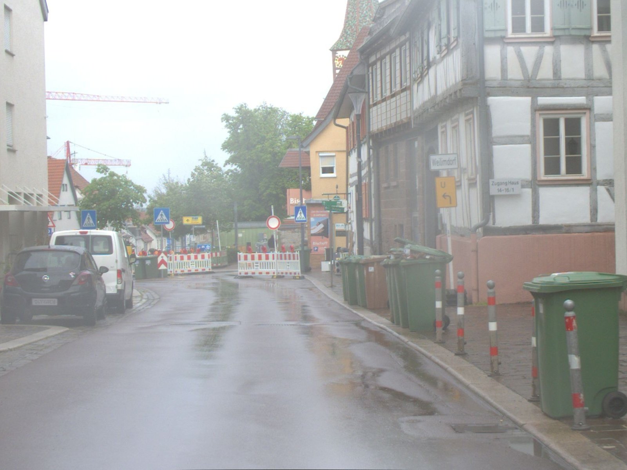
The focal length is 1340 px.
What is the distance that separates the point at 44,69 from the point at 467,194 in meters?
20.0

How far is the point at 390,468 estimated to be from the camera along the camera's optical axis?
841 cm

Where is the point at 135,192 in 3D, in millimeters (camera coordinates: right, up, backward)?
(-8542, 2042, -64215)

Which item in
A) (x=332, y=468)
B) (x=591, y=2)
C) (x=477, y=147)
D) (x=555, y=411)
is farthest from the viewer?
(x=477, y=147)

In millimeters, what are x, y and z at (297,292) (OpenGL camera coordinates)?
(-653, -2354, -55022)

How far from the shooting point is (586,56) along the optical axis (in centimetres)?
2604

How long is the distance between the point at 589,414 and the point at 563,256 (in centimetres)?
1691

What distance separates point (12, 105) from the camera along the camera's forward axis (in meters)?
37.5

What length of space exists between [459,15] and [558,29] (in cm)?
238

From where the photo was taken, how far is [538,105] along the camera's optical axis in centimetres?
2610

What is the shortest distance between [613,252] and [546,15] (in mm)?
6590

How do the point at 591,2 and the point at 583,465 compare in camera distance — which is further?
the point at 591,2

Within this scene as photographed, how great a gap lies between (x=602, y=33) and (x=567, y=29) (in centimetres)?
66

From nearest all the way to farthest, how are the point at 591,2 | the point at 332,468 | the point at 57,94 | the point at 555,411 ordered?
1. the point at 332,468
2. the point at 555,411
3. the point at 591,2
4. the point at 57,94

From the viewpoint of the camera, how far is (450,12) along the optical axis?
2905 cm

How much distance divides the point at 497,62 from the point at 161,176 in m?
36.7

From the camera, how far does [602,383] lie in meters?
9.82

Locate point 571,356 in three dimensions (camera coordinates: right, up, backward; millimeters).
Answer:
(1875, -875, -9805)

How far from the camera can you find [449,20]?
29112 millimetres

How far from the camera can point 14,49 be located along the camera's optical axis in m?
37.8

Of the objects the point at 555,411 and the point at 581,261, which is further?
the point at 581,261

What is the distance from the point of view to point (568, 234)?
26128mm
